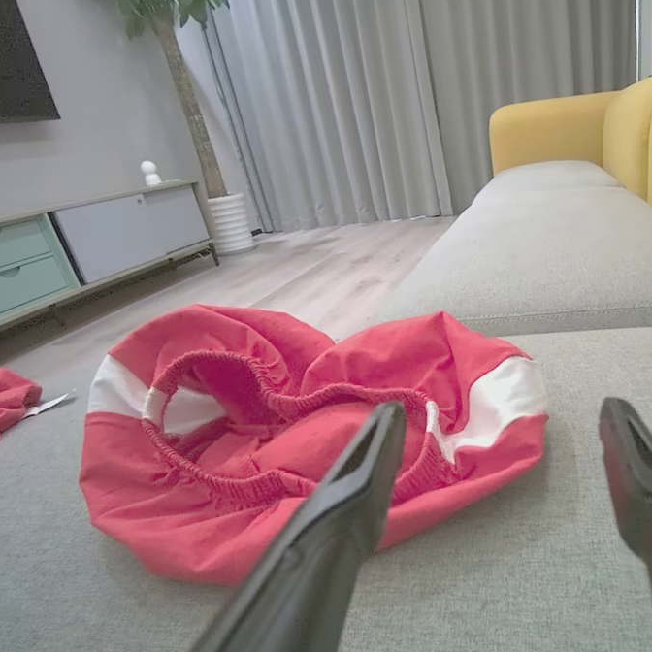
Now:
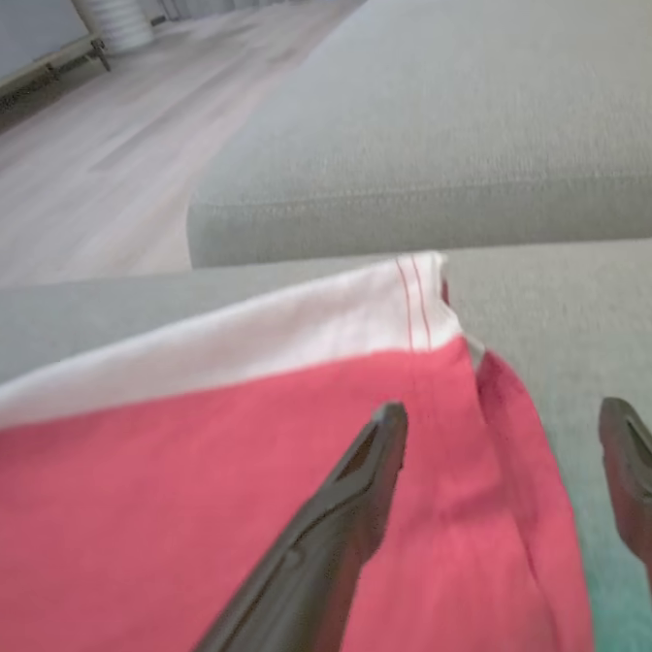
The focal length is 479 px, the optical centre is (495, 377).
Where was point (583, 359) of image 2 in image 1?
out of view
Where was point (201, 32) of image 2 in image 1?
[292, 241]
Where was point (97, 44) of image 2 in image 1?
[212, 246]
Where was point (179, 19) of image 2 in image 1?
[273, 232]
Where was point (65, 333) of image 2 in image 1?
hidden
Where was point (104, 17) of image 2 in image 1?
[220, 228]
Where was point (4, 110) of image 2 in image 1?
[129, 288]
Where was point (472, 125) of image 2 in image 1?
[558, 281]
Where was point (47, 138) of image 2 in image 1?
[170, 308]
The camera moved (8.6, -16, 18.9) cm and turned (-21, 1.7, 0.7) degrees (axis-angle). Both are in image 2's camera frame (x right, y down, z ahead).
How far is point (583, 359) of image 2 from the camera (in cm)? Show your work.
In image 1: out of view, so can't triangulate
Estimated depth ~ 18.0 cm
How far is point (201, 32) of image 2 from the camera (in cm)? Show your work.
In image 1: (292, 241)
Lens distortion: too large to triangulate
Estimated depth ~ 254.6 cm
